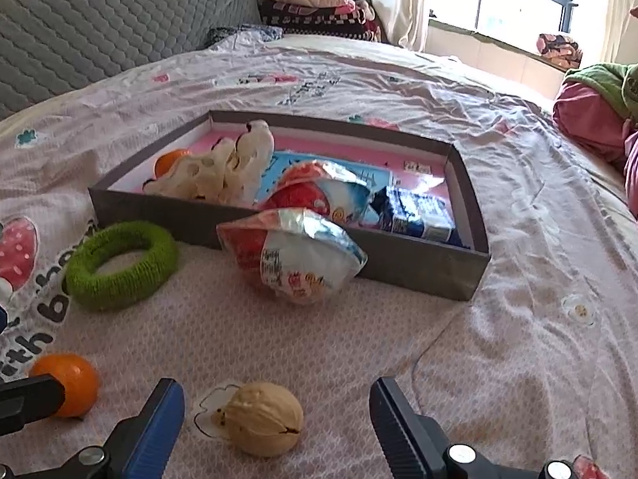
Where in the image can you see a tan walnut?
[264, 418]

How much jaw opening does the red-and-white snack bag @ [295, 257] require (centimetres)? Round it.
about 5 centimetres

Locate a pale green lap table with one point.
I can't find the pale green lap table in this picture.

